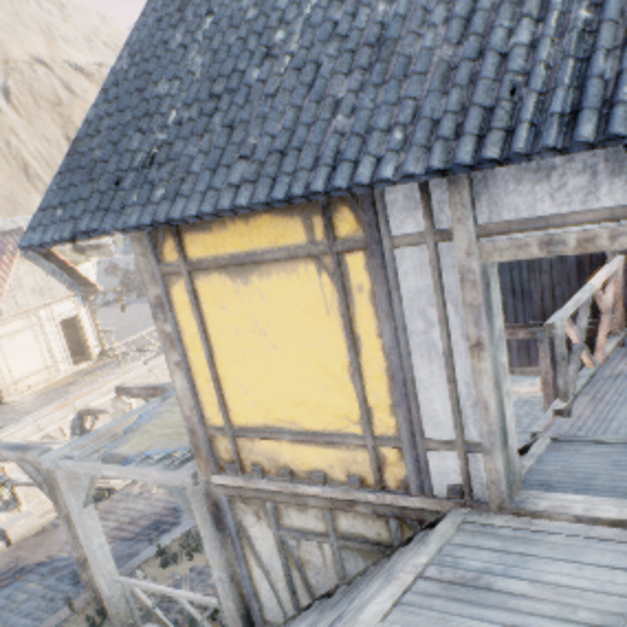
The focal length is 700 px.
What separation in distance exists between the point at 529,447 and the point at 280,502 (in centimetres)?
274

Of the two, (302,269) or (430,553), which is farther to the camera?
(302,269)

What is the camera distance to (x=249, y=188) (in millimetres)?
5806

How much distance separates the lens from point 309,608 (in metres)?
7.30

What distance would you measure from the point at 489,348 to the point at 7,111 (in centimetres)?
8459

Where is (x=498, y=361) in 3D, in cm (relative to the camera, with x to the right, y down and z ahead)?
(148, 42, 560)

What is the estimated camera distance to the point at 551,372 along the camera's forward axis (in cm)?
1119

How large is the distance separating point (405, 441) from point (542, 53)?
315 centimetres

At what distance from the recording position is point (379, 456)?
644 cm

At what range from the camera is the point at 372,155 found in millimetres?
5167

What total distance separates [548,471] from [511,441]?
105cm

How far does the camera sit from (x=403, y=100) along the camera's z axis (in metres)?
5.28

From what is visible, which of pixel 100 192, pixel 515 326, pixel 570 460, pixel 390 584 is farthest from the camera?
pixel 515 326

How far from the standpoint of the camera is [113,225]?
662 centimetres

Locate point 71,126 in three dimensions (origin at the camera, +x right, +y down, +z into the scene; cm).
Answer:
(-2536, -1869, 7989)

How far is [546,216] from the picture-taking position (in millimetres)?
5002

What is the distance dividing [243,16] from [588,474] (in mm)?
5571

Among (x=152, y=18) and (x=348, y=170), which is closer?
(x=348, y=170)

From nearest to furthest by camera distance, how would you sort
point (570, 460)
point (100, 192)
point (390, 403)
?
point (390, 403)
point (570, 460)
point (100, 192)

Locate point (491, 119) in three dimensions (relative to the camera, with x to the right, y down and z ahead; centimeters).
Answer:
(113, -116, 468)

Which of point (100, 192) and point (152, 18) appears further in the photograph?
point (152, 18)

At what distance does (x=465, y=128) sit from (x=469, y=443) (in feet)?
8.23

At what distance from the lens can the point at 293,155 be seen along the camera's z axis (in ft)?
18.7
